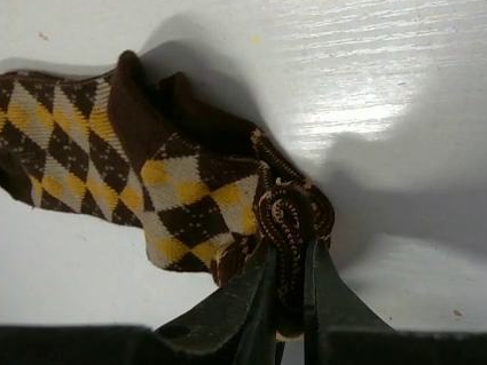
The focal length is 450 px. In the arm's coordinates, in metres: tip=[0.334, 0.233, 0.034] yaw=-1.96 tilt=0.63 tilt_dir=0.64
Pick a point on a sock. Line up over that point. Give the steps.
Sock: pixel (198, 204)
Spot straight below the gripper: (322, 222)
Offset right in the image: about -0.047 m
Offset up in the image: about -0.002 m
Image right, in the arm's axes = (cos(yaw), sin(yaw)) = (cos(-1.96), sin(-1.96)) = (-0.379, -0.925)
Image up, in the arm's axes = (-sin(yaw), cos(yaw)) = (0.925, -0.379)
Move = offset right * image right + offset up * image up = -0.047 * (-0.379, -0.925) + (-0.002) * (0.925, -0.379) = (0.016, 0.044) m
New position = tip + move = (0.334, 0.233) + (0.016, 0.044) = (0.350, 0.277) m
Distance to move = sqrt(0.016^2 + 0.044^2) = 0.047 m
Lined up before the move (within 0.02 m)? 0.047 >= 0.02, so no
